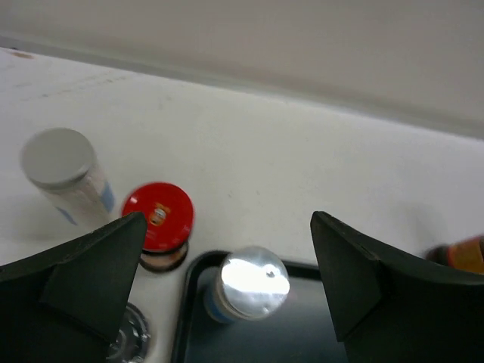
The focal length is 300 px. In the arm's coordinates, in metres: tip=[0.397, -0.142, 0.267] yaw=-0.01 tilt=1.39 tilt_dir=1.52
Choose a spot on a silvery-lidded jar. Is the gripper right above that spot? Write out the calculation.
Silvery-lidded jar: at (249, 287)
Spot straight below the gripper: (188, 293)
Gap right in the image ~ 0.040 m
Gap up in the image ~ -0.015 m (measured in the arm's xy plane; from this camera angle, the point appears above the landing spot)
Image right, in the arm's axes = (cos(yaw), sin(yaw)) = (cos(-0.01), sin(-0.01)) = (1.000, -0.010)
Image up, in the arm's axes = (-sin(yaw), cos(yaw)) = (0.010, 1.000)
Move = gap right * image right + gap up * image up = 0.040 * (1.000, -0.010) + (-0.015) * (0.010, 1.000) = (0.040, -0.015) m
New position = tip + move = (0.397, -0.142) + (0.040, -0.015) = (0.437, -0.157) m
Length of the move = sqrt(0.040**2 + (-0.015)**2) = 0.043 m
Lined up (within 0.02 m)? 0.043 >= 0.02, so no
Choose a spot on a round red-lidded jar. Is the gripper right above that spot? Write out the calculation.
Round red-lidded jar: at (165, 206)
Spot straight below the gripper: (188, 293)
Gap right in the image ~ -0.036 m
Gap up in the image ~ 0.058 m
Image right, in the arm's axes = (cos(yaw), sin(yaw)) = (cos(-0.01), sin(-0.01)) = (1.000, -0.010)
Image up, in the arm's axes = (-sin(yaw), cos(yaw)) = (0.010, 1.000)
Move = gap right * image right + gap up * image up = -0.036 * (1.000, -0.010) + 0.058 * (0.010, 1.000) = (-0.035, 0.058) m
New position = tip + move = (0.397, -0.142) + (-0.035, 0.058) = (0.362, -0.084) m
Length of the move = sqrt((-0.035)**2 + 0.058**2) = 0.068 m
Lined up (within 0.02 m)? 0.068 >= 0.02, so no
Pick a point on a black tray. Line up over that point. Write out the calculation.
Black tray: at (296, 334)
Spot straight below the gripper: (188, 293)
Gap right in the image ~ 0.141 m
Gap up in the image ~ -0.043 m
Image right, in the arm's axes = (cos(yaw), sin(yaw)) = (cos(-0.01), sin(-0.01)) = (1.000, -0.010)
Image up, in the arm's axes = (-sin(yaw), cos(yaw)) = (0.010, 1.000)
Move = gap right * image right + gap up * image up = 0.141 * (1.000, -0.010) + (-0.043) * (0.010, 1.000) = (0.141, -0.044) m
New position = tip + move = (0.397, -0.142) + (0.141, -0.044) = (0.538, -0.186) m
Length of the move = sqrt(0.141**2 + (-0.044)**2) = 0.148 m
Lined up before moving (within 0.02 m)? 0.148 >= 0.02, so no
